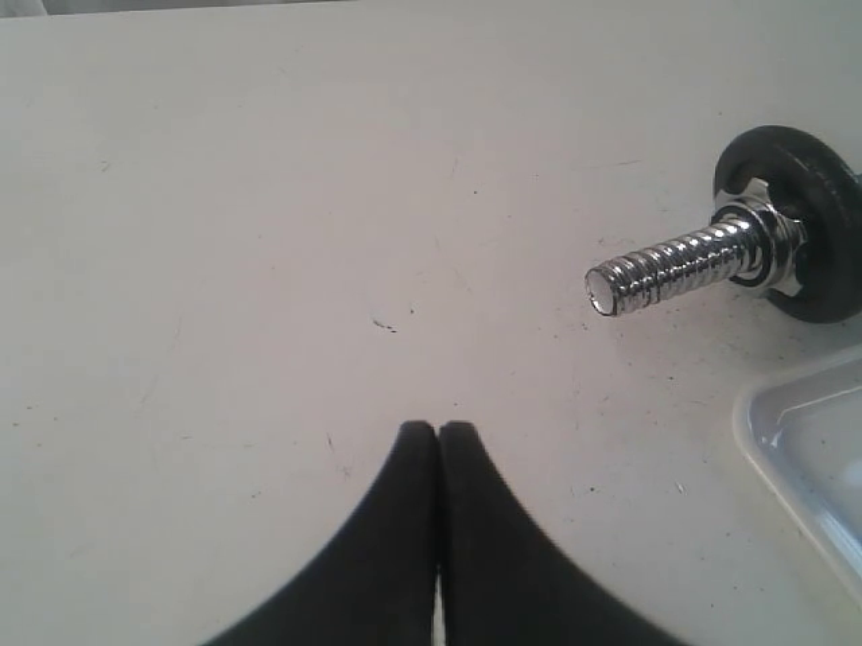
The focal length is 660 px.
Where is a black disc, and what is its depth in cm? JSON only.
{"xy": [815, 189], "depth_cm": 25.3}
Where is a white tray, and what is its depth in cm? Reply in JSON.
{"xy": [798, 424], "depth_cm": 26.5}
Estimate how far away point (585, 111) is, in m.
0.466
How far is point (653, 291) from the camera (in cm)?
26.6
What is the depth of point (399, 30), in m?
0.599
